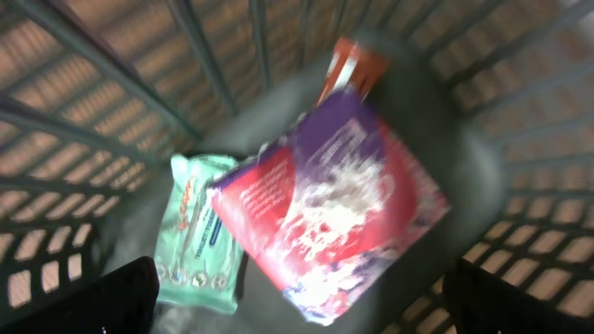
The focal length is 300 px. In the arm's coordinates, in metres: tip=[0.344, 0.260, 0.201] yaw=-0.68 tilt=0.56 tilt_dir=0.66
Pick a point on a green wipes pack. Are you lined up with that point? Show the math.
Green wipes pack: at (198, 231)
Spot straight below the gripper: (275, 233)
Gap right in the image: about -0.057 m
Gap up in the image: about -0.005 m
Image right, in the arm's axes = (cos(yaw), sin(yaw)) = (cos(-0.68), sin(-0.68)) = (0.778, -0.629)
Image up, in the arm's axes = (-sin(yaw), cos(yaw)) = (0.629, 0.778)
Move = gap right * image right + gap up * image up = -0.057 * (0.778, -0.629) + (-0.005) * (0.629, 0.778) = (-0.047, 0.032) m
Target = tip + move = (0.344, 0.260) + (-0.047, 0.032) = (0.297, 0.292) m
Length of the move = sqrt((-0.047)^2 + 0.032^2) = 0.057 m
Lined up (within 0.02 m)? 0.057 >= 0.02, so no
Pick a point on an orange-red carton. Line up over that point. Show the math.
Orange-red carton: at (351, 64)
Spot straight below the gripper: (275, 233)
Gap right in the image: about 0.073 m
Gap up in the image: about 0.147 m
Image right, in the arm's axes = (cos(yaw), sin(yaw)) = (cos(-0.68), sin(-0.68)) = (0.778, -0.629)
Image up, in the arm's axes = (-sin(yaw), cos(yaw)) = (0.629, 0.778)
Move = gap right * image right + gap up * image up = 0.073 * (0.778, -0.629) + 0.147 * (0.629, 0.778) = (0.149, 0.068) m
Target = tip + move = (0.344, 0.260) + (0.149, 0.068) = (0.493, 0.328) m
Length of the move = sqrt(0.149^2 + 0.068^2) = 0.164 m
Lined up to begin with (within 0.02 m)? 0.164 >= 0.02, so no
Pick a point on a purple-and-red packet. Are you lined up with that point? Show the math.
Purple-and-red packet: at (335, 200)
Spot straight below the gripper: (275, 233)
Gap right in the image: about 0.038 m
Gap up in the image: about 0.021 m
Image right, in the arm's axes = (cos(yaw), sin(yaw)) = (cos(-0.68), sin(-0.68)) = (0.778, -0.629)
Image up, in the arm's axes = (-sin(yaw), cos(yaw)) = (0.629, 0.778)
Move = gap right * image right + gap up * image up = 0.038 * (0.778, -0.629) + 0.021 * (0.629, 0.778) = (0.043, -0.008) m
Target = tip + move = (0.344, 0.260) + (0.043, -0.008) = (0.387, 0.252) m
Length of the move = sqrt(0.043^2 + (-0.008)^2) = 0.044 m
Lined up (within 0.02 m)? 0.044 >= 0.02, so no
